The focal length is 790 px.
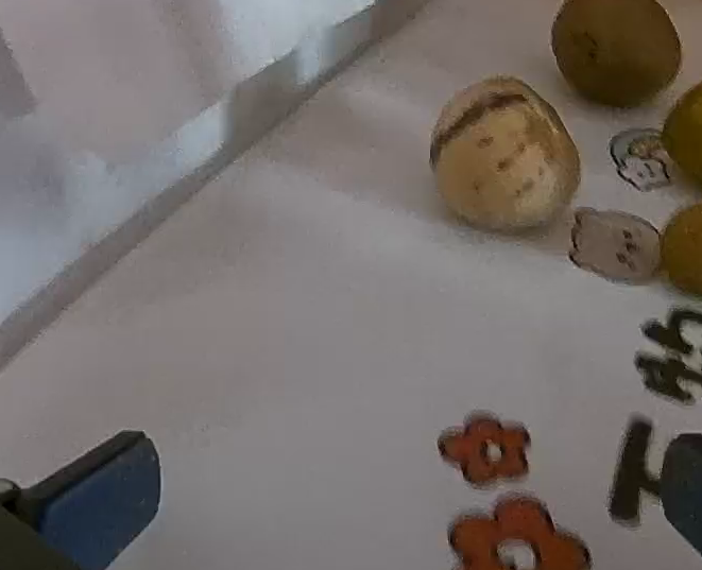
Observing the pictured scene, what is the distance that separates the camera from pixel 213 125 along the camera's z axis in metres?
0.264

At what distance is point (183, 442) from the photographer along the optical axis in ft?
0.588

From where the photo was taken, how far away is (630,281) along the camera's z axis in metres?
0.233

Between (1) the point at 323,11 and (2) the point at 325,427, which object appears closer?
(2) the point at 325,427

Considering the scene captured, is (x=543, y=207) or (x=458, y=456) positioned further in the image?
(x=543, y=207)

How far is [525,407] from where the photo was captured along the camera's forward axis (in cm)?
19.4

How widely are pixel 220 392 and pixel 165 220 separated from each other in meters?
0.072

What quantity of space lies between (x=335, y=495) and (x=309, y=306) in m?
0.062

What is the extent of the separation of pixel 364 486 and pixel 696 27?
14.40 inches

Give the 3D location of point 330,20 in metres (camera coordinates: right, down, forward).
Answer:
(-0.008, -0.097, 0.280)

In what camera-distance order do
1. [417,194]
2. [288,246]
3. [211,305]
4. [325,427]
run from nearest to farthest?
[325,427], [211,305], [288,246], [417,194]

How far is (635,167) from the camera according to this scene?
0.287 m

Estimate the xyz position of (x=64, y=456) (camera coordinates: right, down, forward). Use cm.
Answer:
(-6.6, 4.0, 17.1)

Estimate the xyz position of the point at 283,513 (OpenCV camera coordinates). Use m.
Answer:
(-0.015, 0.050, 0.167)

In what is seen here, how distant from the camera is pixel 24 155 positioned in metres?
0.187

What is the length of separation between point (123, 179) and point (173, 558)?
11.8 cm

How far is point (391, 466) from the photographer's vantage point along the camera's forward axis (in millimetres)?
178

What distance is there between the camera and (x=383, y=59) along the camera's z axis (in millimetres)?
341

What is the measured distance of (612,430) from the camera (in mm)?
187

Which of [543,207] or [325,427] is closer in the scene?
[325,427]

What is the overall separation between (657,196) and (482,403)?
0.417 ft

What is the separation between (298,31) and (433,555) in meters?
0.180

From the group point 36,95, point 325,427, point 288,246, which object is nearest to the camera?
point 36,95
